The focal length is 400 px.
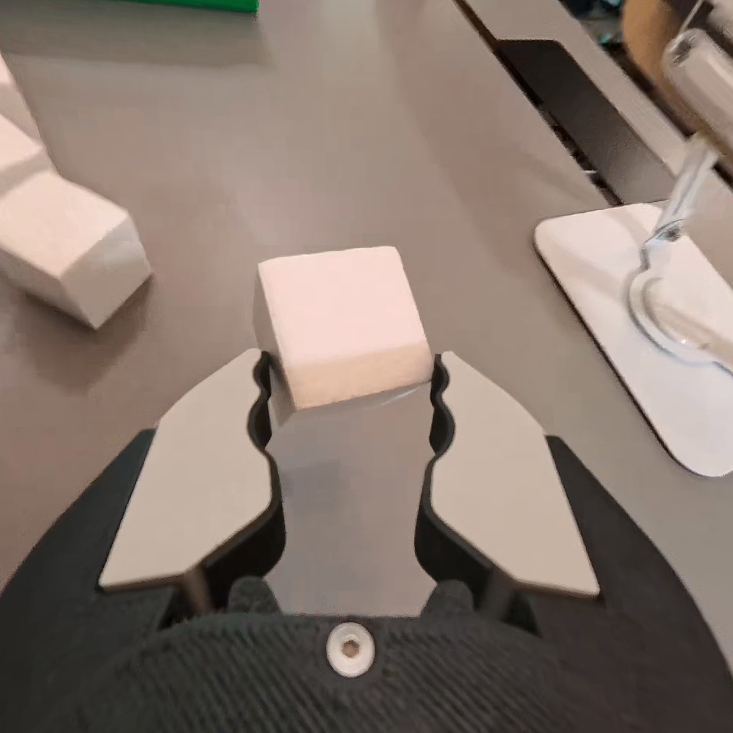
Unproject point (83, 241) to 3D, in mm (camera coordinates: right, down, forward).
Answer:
(-134, -59, 185)

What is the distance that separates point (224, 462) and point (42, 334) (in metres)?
0.197

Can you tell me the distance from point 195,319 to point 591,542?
0.225 m

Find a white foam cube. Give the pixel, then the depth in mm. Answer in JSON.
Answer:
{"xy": [338, 315], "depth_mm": 126}

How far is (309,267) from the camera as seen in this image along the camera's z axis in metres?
0.128

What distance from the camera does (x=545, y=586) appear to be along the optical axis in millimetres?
62

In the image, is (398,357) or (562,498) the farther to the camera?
(398,357)

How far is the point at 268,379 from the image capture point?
12.3cm

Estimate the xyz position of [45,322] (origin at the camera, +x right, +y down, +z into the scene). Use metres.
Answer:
(-0.176, -0.024, 0.212)

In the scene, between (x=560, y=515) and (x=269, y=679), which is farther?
(x=560, y=515)

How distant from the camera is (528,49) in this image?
1.555 ft

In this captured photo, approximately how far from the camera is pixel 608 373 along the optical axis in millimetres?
293

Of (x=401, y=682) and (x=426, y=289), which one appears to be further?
(x=426, y=289)

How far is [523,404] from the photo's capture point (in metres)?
0.265

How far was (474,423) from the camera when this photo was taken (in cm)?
9.6

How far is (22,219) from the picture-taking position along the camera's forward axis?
18.1 cm

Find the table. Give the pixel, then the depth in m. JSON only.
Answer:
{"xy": [137, 72], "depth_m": 0.310}

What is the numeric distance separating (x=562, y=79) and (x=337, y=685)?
0.596 meters

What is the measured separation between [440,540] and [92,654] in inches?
2.14
